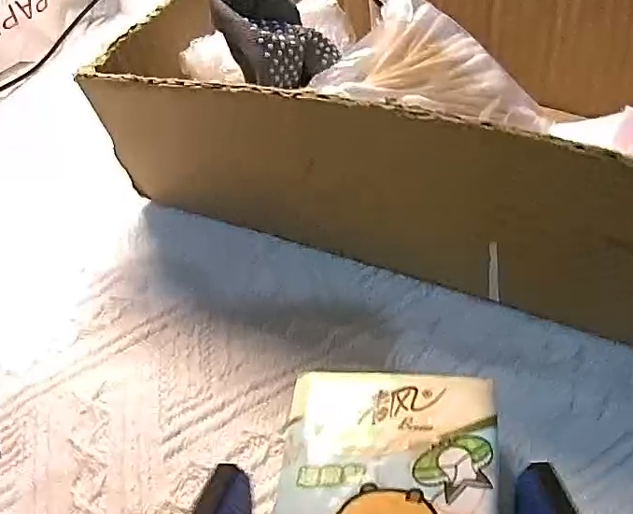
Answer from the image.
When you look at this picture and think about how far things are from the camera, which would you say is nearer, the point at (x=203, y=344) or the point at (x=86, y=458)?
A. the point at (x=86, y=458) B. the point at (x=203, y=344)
A. the point at (x=86, y=458)
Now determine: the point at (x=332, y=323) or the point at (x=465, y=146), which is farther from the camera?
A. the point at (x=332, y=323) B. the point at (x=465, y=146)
A. the point at (x=332, y=323)
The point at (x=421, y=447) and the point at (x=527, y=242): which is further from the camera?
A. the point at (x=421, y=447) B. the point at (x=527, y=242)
B. the point at (x=527, y=242)
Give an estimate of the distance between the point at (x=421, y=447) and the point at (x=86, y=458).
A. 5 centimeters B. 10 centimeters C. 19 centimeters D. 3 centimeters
B. 10 centimeters
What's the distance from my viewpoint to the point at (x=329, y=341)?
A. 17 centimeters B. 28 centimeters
A. 17 centimeters
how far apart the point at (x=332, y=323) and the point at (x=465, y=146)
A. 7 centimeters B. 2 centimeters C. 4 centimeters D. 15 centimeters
A. 7 centimeters
